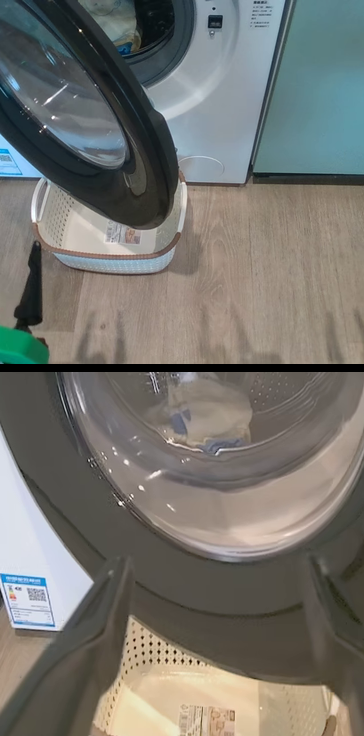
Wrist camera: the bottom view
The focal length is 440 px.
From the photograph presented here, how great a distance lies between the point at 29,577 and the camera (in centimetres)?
66.1

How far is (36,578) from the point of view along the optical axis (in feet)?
2.173

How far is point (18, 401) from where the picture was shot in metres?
0.447

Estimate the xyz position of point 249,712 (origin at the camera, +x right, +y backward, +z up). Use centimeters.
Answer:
(9.9, -65.5, -23.0)

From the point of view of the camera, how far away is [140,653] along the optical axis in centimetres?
69.0

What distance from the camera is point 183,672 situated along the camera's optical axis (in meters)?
0.706

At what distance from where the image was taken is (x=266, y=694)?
2.222ft

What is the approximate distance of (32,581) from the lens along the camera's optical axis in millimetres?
669

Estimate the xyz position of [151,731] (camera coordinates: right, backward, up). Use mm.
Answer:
(-41, -639, -245)

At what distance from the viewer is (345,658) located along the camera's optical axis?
0.253 feet

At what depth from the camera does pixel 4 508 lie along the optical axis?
580 mm
